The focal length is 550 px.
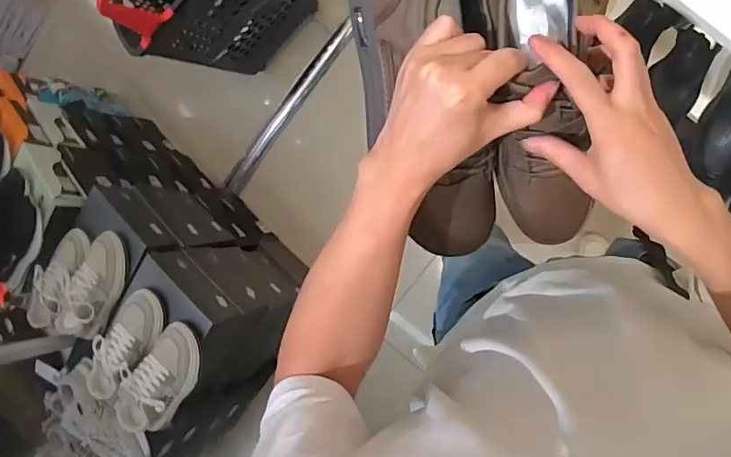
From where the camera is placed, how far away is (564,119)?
37.4cm

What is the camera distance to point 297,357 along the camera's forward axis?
1.438 feet

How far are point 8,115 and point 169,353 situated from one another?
69.7cm

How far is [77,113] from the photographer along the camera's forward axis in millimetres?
1363

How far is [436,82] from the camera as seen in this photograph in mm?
331

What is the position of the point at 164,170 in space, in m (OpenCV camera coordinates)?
(-0.563, -0.140, 1.449)

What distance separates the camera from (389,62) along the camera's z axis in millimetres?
422

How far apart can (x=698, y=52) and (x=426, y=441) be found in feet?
2.693

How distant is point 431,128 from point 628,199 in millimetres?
142

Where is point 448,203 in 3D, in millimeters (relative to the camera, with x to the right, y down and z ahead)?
(70, -20, 456)

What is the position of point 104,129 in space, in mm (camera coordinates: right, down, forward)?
(-750, -243, 1415)

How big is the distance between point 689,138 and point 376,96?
2.138 feet

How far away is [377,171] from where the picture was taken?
385mm

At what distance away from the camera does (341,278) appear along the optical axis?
0.414m

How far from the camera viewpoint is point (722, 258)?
320 millimetres

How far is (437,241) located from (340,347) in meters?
0.128

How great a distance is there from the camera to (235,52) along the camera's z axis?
53.84 inches
